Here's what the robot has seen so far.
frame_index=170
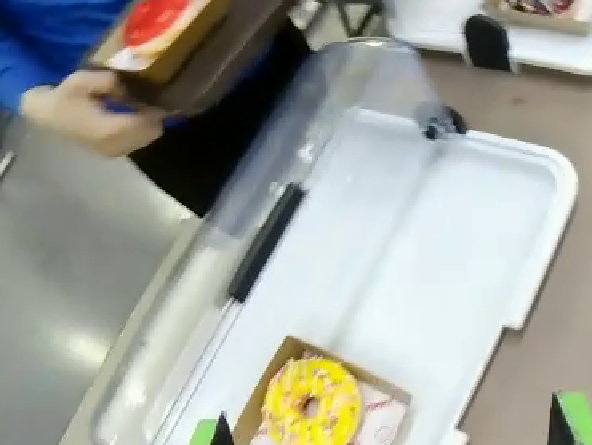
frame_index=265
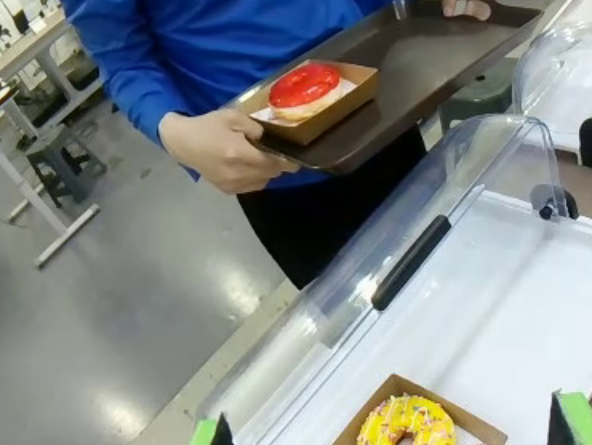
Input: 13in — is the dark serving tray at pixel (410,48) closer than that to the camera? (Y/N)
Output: N.
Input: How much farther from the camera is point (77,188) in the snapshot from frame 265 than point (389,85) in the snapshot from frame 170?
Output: 112.9in.
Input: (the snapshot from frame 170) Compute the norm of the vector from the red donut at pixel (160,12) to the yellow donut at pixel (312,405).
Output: 16.8in.
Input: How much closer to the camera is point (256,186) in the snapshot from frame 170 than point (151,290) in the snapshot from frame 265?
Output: 80.4in.
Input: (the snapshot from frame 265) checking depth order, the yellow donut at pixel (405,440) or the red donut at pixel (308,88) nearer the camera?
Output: The yellow donut.
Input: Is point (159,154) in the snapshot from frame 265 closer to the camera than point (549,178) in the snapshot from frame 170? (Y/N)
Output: N.
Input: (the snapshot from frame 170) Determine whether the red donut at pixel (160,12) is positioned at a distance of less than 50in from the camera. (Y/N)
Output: Y.
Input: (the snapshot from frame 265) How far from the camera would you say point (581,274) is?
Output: 22.4in.
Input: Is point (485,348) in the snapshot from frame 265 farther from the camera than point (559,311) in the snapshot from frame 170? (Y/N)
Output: Y.
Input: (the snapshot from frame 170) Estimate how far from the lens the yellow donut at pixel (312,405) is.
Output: 20.4in.
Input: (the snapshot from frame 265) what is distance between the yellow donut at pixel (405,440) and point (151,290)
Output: 83.0in.
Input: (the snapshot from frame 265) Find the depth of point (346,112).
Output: 25.0in.
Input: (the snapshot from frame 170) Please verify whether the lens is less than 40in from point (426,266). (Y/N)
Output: Y.
